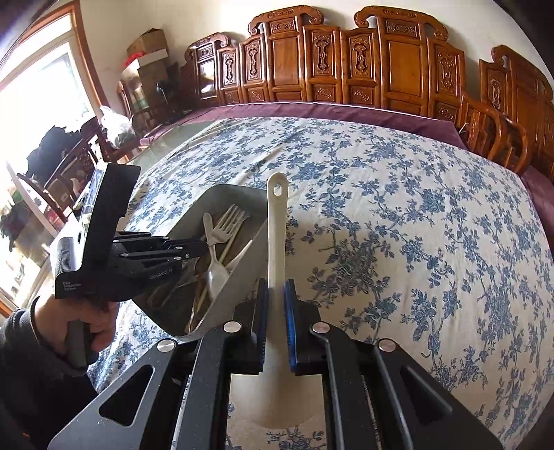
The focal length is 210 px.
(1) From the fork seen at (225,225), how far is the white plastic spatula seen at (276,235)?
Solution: 0.184 m.
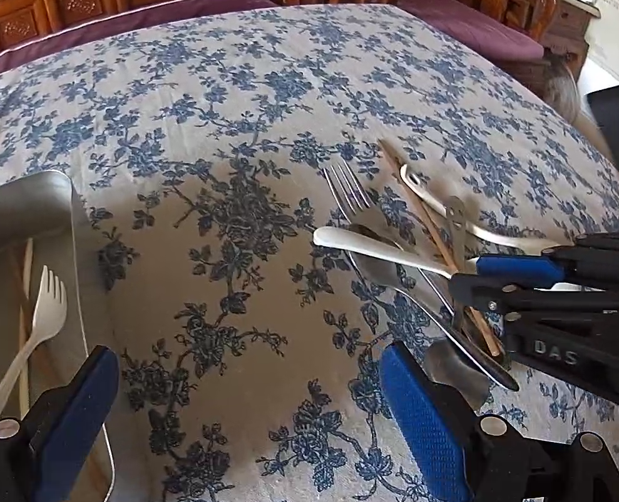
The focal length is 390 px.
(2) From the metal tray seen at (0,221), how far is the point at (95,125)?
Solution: 0.157 m.
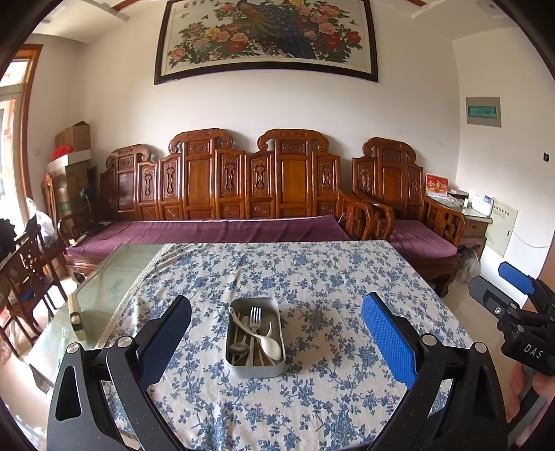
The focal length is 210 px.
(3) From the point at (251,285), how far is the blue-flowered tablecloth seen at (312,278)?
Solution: 0.208 m.
